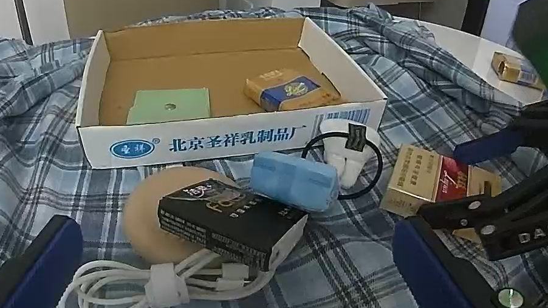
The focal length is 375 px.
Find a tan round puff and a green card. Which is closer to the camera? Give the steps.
Tan round puff: pixel (148, 217), depth ~ 21.3 cm
Green card: pixel (169, 106), depth ~ 32.6 cm
Comparison: 21.3 < 32.6
Answer: tan round puff
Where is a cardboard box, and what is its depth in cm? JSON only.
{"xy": [233, 138], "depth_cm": 27.1}
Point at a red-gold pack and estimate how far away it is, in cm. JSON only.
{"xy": [434, 180], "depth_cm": 23.2}
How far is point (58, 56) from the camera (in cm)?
41.2
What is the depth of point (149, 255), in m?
0.193
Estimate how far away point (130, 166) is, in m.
0.266
